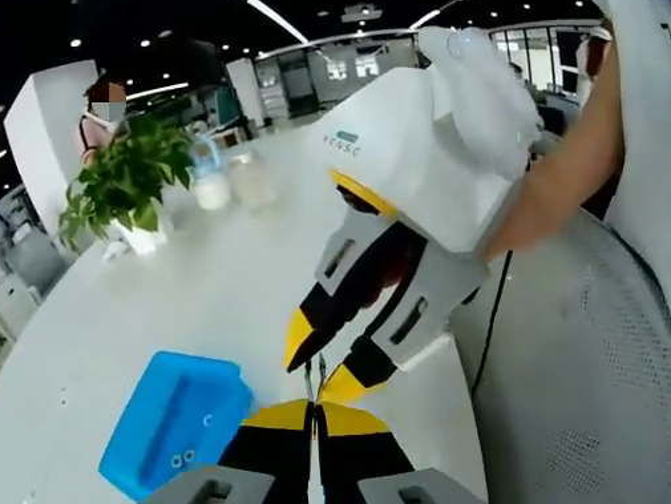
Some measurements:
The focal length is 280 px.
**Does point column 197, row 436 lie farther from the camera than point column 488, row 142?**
yes

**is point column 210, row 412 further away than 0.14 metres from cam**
yes

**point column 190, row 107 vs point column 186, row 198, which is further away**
point column 190, row 107

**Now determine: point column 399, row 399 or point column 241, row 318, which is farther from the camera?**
point column 241, row 318

